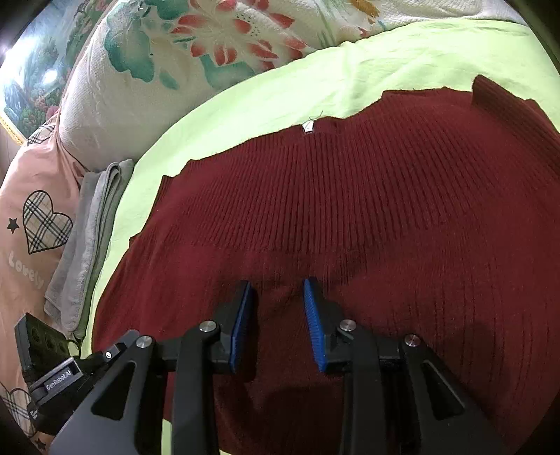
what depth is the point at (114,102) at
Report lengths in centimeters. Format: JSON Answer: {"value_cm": 31.5}
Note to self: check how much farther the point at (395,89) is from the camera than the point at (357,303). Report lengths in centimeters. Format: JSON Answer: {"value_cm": 5.8}
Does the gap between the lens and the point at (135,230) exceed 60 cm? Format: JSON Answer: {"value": false}
